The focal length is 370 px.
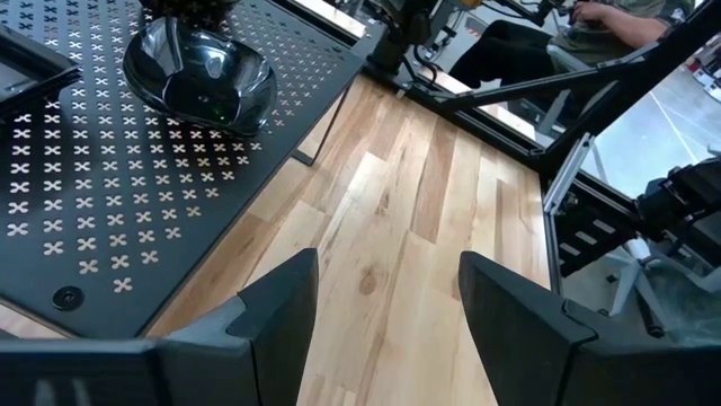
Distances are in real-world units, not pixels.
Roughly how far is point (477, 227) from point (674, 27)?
39.8cm

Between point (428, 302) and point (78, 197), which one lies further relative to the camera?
point (428, 302)

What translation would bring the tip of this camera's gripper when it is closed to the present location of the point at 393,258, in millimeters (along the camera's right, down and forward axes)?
(26, 43, 318)

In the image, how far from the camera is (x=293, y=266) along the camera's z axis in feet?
0.298

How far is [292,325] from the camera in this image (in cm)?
7.6

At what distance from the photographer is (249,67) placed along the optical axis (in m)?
0.237

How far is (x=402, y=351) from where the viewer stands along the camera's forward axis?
358 mm

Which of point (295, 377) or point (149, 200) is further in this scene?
point (149, 200)

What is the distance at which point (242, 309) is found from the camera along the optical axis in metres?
0.067

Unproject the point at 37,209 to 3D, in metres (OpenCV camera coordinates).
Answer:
(-0.142, 0.001, 0.158)

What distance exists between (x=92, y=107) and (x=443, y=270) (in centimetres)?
37.6

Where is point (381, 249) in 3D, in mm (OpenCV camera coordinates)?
(21, 51, 428)

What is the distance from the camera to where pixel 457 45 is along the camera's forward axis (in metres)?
3.241

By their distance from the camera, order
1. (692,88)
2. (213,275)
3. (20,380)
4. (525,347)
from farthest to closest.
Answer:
(692,88) → (213,275) → (525,347) → (20,380)

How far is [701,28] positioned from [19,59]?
0.726 m

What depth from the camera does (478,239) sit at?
51.2 centimetres

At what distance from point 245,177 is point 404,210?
299mm

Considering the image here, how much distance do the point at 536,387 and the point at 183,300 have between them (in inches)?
11.90

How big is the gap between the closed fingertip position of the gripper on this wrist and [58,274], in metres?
0.138

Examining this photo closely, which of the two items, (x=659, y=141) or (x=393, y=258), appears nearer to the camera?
(x=393, y=258)

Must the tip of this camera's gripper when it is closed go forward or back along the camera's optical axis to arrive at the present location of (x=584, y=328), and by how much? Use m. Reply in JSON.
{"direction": "back", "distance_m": 0.047}

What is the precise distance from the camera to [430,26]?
603 millimetres

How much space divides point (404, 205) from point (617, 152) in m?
3.357

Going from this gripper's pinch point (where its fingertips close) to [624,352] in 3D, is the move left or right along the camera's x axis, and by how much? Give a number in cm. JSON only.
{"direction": "right", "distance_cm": 2.7}

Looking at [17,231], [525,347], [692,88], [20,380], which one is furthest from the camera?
[692,88]

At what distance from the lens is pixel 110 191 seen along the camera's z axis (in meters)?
0.177

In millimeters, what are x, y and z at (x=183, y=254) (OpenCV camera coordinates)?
(-85, 23, 172)
